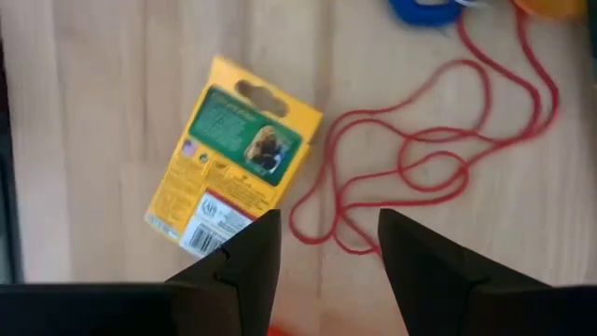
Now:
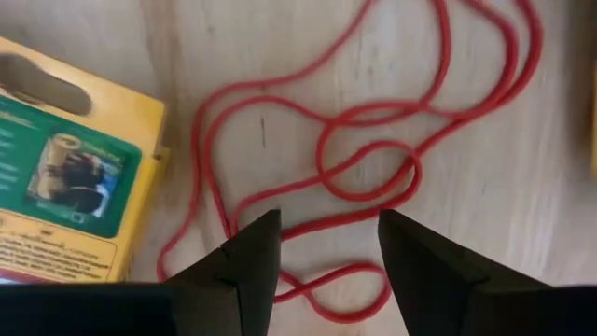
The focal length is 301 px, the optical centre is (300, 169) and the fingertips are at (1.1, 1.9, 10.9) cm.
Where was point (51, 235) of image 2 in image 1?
[246, 179]
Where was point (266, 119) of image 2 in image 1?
[369, 132]
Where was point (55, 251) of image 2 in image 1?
[245, 188]
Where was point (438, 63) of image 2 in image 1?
[484, 108]
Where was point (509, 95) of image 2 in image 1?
[539, 132]
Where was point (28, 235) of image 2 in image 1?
[236, 177]
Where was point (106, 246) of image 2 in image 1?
[271, 191]
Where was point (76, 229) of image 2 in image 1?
[259, 177]
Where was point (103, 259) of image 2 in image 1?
[267, 198]
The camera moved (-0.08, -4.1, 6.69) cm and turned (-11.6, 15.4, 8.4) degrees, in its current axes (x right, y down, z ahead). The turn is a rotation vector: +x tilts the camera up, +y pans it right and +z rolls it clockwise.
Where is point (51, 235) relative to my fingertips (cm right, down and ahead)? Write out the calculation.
In image 1: (246, 179)
Lens distortion: small
Without the rotation = (246, 179) rotated by (11.6, -15.4, -8.4) degrees = (152, 131)
Disparity in y = 131 - 235 = -104 px
Pixels from centre = 131 - 169 = -38 px
Depth = (focal length * move down - pixels from centre * move ahead) / disparity = (301 * (-4.1) - (-38) * 6.69) / (-104) = (-1234.1 - (-254.22)) / (-104) = -979.88 / (-104) = 9.4 cm
Right of the camera = (x - centre x) * depth / focal length = (51 - 300) * 9.4 / 301 = -7.8 cm
Down from the camera = (y - centre y) * depth / focal length = (235 - 169) * 9.4 / 301 = 2.1 cm
Offset = (right, down, depth) - fingertips = (-7.8, 2.1, 9.4) - (1.1, 1.9, 10.9) = (-8.9, 0.2, -1.5) cm
Would closing now pinch that exact spot? no
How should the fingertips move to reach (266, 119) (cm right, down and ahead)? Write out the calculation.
In image 1: (369, 132)
Lens distortion: small
Without the rotation = (369, 132) rotated by (11.6, -15.4, -8.4) degrees = (277, 65)
Disparity in y = 65 - 119 = -54 px
Pixels from centre = 65 - 169 = -104 px
Depth = (focal length * move down - pixels from centre * move ahead) / disparity = (301 * (-4.1) - (-104) * 6.69) / (-54) = (-1234.1 - (-695.76)) / (-54) = -538.34 / (-54) = 10.0 cm
Right of the camera = (x - centre x) * depth / focal length = (266 - 300) * 10.0 / 301 = -1.1 cm
Down from the camera = (y - centre y) * depth / focal length = (119 - 169) * 10.0 / 301 = -1.7 cm
Offset = (right, down, depth) - fingertips = (-1.1, -1.7, 10.0) - (1.1, 1.9, 10.9) = (-2.2, -3.6, -0.9) cm
Would closing now pinch that exact spot? no
